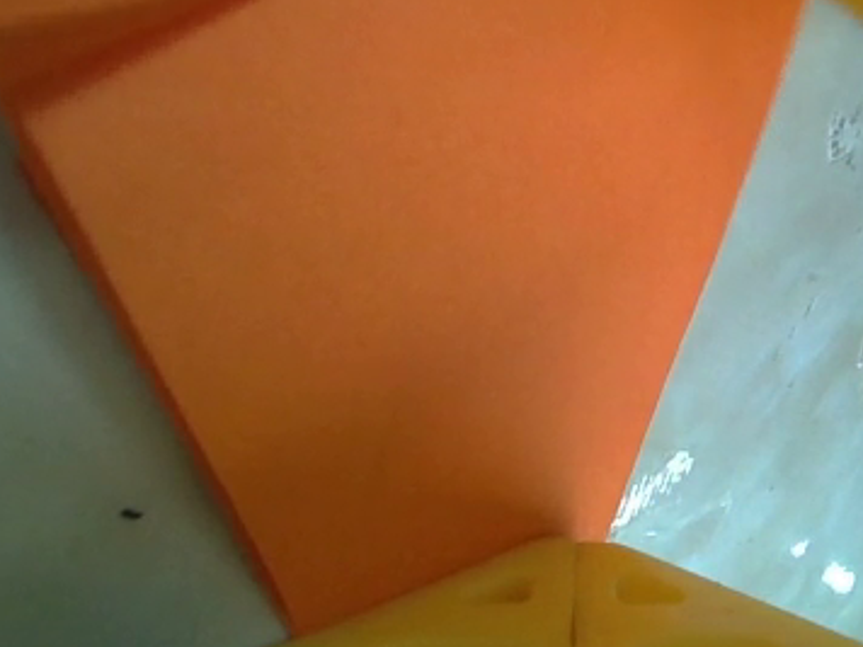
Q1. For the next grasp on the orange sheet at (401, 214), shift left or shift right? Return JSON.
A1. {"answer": "left"}

